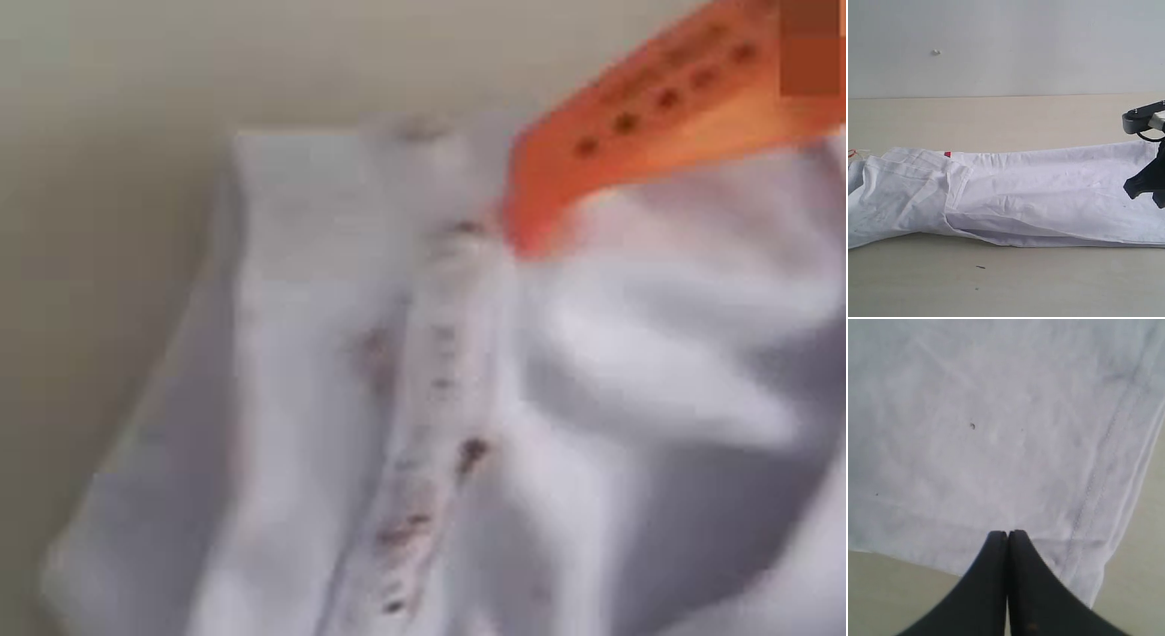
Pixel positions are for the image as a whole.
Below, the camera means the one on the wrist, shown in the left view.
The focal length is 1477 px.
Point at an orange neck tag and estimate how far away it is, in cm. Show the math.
Position in the image: (726, 85)
Edges: (673, 27), (737, 156)
Size in the image = sqrt((737 - 673)^2 + (156 - 27)^2) = 144 px
Physical size: about 1.5 cm
Distance = focal length * physical size / size in the image = 1477 * 1.5 / 144 = 15.4 cm
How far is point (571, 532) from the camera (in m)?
0.168
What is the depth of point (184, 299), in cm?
18.6
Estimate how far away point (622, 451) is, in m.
0.163
